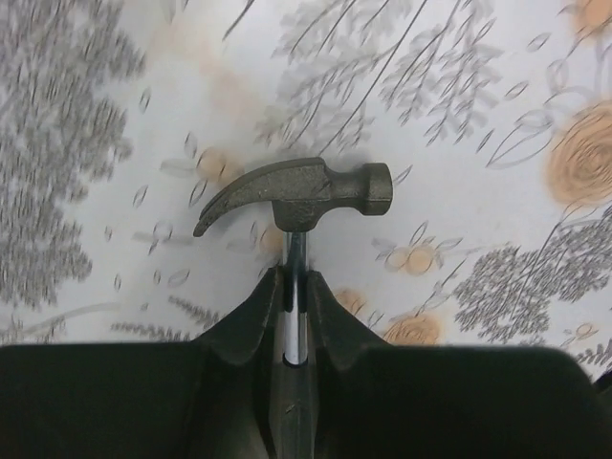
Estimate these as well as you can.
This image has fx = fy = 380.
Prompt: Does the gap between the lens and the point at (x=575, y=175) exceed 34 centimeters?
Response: no

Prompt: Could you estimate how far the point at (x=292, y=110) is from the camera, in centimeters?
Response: About 12.4 centimeters.

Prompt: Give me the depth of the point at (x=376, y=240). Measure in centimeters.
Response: The camera is 14.9 centimeters from the point at (x=376, y=240).

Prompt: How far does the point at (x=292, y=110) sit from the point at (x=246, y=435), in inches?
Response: ~3.8 inches

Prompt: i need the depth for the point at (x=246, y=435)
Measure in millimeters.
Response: Estimated at 65 millimeters.

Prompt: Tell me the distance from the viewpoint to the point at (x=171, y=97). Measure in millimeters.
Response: Approximately 118 millimeters.

